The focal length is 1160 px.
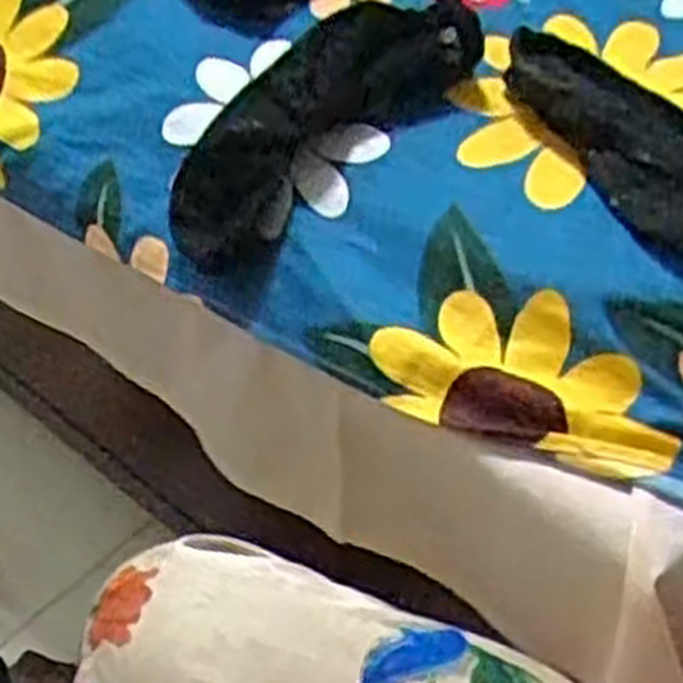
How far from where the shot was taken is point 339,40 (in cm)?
64.4

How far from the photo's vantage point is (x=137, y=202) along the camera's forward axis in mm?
684

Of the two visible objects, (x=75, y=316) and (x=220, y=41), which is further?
(x=75, y=316)

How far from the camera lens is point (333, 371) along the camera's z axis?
58.9cm

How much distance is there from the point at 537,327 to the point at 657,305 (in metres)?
0.056

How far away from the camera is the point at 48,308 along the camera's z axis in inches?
33.56

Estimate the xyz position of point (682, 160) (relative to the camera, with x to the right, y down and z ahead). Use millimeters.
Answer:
(163, -85, 582)

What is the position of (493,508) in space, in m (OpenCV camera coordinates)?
(0.075, 0.083, 0.571)

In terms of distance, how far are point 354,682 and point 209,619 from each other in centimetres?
6.4

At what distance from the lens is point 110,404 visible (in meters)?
0.872

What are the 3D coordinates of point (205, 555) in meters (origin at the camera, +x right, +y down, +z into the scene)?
(-0.059, 0.092, 0.491)

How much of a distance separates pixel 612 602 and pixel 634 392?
0.098 meters

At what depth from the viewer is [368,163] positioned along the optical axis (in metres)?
0.629

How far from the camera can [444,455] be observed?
0.571 m

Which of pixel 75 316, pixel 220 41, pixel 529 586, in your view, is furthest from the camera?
pixel 75 316

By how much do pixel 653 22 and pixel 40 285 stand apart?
0.436m

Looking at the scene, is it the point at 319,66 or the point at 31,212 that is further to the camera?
the point at 31,212

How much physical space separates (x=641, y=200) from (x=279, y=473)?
0.836 feet

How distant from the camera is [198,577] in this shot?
47.6 centimetres

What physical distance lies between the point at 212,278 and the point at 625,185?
0.218 meters

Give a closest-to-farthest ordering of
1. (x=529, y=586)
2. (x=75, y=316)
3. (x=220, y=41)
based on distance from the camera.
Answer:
1. (x=529, y=586)
2. (x=220, y=41)
3. (x=75, y=316)

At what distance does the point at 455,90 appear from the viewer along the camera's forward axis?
64.6 cm

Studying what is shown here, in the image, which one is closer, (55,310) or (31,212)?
(31,212)
